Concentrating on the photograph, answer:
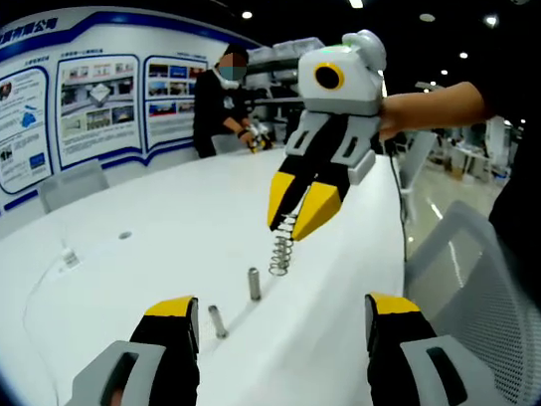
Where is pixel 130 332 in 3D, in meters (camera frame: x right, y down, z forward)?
(-0.202, 0.186, 0.210)

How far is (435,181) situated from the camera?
10.897 ft

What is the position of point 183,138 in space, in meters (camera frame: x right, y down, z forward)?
(-1.095, -0.797, 2.404)

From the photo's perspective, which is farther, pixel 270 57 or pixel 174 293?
pixel 270 57

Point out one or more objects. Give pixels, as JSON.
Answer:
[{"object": "dangling spring", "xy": [279, 254]}]

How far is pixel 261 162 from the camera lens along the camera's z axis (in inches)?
46.79

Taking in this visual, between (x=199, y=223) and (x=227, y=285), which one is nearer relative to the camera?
(x=227, y=285)

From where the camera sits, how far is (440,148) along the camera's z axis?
4126 mm

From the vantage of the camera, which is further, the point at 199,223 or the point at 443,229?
the point at 199,223

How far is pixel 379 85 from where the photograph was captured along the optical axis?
15.2 cm

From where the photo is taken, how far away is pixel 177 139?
2327mm

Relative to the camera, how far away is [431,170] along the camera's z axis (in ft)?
13.16

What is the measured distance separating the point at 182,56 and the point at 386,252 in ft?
9.24

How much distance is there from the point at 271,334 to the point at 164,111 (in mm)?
2509

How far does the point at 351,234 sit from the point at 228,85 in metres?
1.47

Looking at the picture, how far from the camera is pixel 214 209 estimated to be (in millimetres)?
601

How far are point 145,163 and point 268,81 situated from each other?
2.57 metres

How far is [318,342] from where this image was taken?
22.0 centimetres
